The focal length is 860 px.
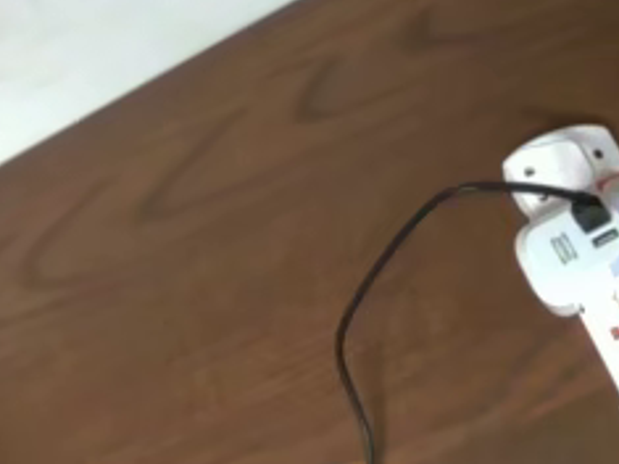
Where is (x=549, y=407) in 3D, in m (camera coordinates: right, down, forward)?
(0.135, 0.098, 0.468)

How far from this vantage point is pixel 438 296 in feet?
1.701

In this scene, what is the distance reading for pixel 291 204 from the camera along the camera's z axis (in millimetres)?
586

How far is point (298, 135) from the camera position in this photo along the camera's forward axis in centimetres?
60.1

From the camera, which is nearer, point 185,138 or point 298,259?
point 298,259

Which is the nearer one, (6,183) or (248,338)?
(248,338)

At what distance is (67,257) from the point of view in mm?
651

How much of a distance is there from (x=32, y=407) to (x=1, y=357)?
0.051 metres

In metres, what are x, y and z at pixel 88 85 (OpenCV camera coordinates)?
(-0.163, -0.110, 0.662)

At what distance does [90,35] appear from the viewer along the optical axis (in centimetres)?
62.1

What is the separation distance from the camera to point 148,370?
58.8 centimetres

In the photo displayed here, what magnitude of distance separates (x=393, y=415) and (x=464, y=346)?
0.191 ft

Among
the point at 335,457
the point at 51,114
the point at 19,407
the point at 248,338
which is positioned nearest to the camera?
the point at 335,457

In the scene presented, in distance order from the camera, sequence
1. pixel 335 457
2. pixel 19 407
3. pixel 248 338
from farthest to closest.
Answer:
1. pixel 19 407
2. pixel 248 338
3. pixel 335 457

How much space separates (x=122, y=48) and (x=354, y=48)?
0.558ft

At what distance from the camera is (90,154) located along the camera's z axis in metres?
0.675

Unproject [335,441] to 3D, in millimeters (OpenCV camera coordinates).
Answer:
(17, 125, 515)

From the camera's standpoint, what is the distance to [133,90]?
0.681m

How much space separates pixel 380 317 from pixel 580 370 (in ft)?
0.416

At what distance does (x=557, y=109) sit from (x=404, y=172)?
10.6 centimetres

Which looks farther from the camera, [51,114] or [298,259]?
[51,114]

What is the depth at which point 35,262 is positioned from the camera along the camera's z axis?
662 millimetres

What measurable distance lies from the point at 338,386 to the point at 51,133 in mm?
327
